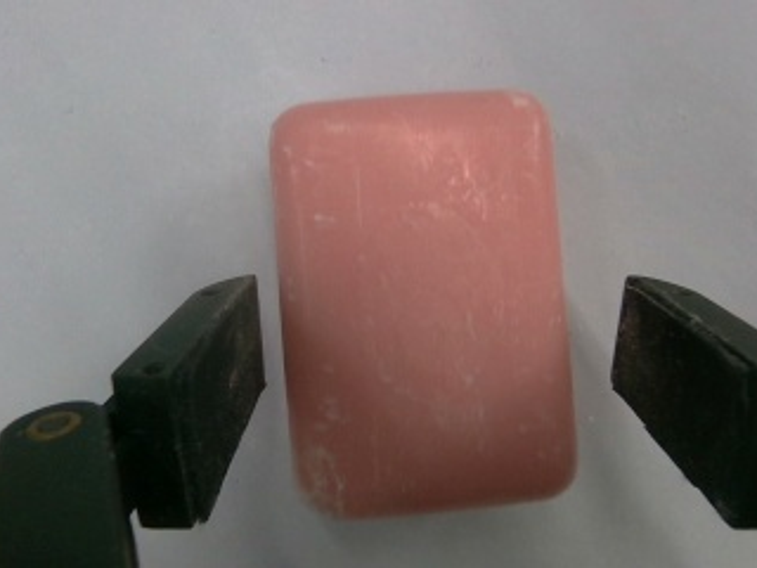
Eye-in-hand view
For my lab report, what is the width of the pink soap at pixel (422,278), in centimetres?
5.0 centimetres
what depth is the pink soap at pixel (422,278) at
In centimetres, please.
9.2 centimetres
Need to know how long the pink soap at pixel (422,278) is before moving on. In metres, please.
0.075 metres
